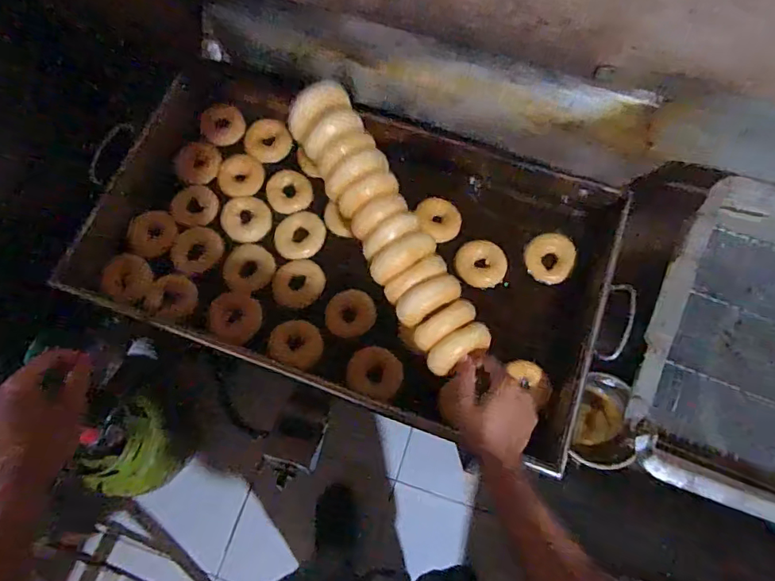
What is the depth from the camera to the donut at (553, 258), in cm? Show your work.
Edges: (523, 257), (576, 257)
Physical size across the line of sight ~ 9.6 cm
Size in the image = 576 - 523 = 53 px
Focal length ~ 510 px
Distance from the camera = focal length * physical size / size in the image = 510 * 9.6 / 53 = 92.4 cm
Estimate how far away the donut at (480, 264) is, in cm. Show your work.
Edges: (454, 264), (507, 264)
Physical size across the line of sight ~ 9.6 cm
Size in the image = 507 - 454 = 53 px
Distance from the camera = focal length * physical size / size in the image = 510 * 9.6 / 53 = 92.4 cm
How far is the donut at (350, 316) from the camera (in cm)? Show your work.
Edges: (324, 313), (376, 313)
Physical size across the line of sight ~ 9.1 cm
Size in the image = 376 - 324 = 52 px
Distance from the camera = focal length * physical size / size in the image = 510 * 9.1 / 52 = 89.2 cm
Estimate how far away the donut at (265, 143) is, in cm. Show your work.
Edges: (243, 141), (293, 141)
Physical size across the line of sight ~ 9.8 cm
Size in the image = 293 - 243 = 50 px
Distance from the camera = focal length * physical size / size in the image = 510 * 9.8 / 50 = 100.0 cm
